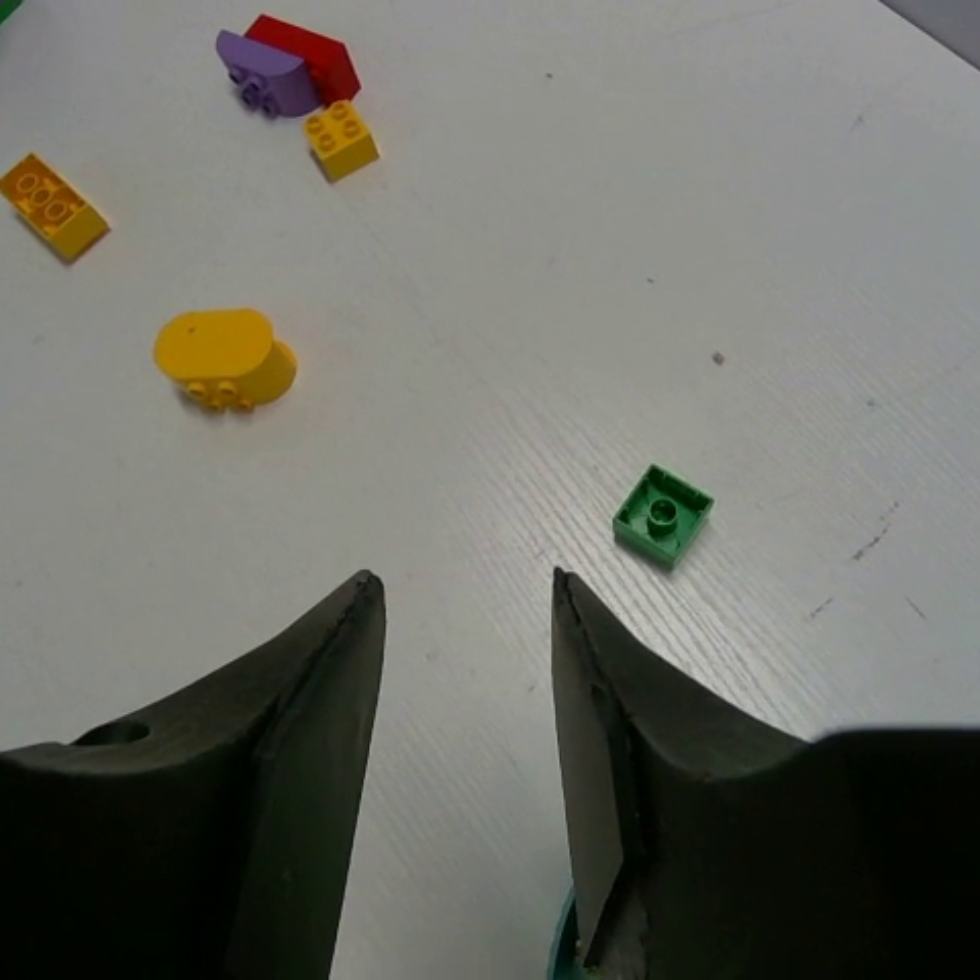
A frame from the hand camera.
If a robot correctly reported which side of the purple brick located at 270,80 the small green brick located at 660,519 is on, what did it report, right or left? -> right
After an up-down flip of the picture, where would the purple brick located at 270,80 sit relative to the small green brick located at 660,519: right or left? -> left
